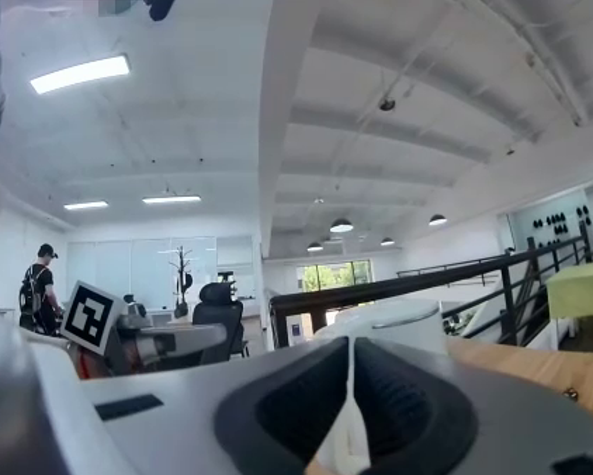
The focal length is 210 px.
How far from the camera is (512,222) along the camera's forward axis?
434.2cm

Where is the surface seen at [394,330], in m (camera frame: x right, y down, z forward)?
(0.094, 0.096, 0.188)

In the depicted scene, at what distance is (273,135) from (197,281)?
4.616 meters

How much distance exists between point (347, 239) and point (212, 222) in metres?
3.959

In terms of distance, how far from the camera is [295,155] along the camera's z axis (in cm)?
462.2

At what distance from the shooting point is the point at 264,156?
1.916 m

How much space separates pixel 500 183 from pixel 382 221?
4003 mm

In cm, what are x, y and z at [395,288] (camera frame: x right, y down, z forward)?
(43.7, 23.8, 86.8)

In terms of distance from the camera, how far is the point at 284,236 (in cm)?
698.5

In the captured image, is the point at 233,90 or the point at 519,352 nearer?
the point at 519,352

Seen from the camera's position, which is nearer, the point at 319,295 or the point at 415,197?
the point at 319,295

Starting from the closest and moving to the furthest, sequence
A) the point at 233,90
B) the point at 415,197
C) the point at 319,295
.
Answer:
the point at 319,295
the point at 233,90
the point at 415,197

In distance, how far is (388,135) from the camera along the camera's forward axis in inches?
148.48

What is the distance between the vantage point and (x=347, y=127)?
11.833ft

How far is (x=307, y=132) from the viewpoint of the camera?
3897mm

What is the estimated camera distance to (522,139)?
294.5 centimetres

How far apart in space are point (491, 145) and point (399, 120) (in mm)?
2989

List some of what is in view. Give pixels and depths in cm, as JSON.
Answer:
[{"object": "kettle", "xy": [387, 319], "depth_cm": 19.5}]
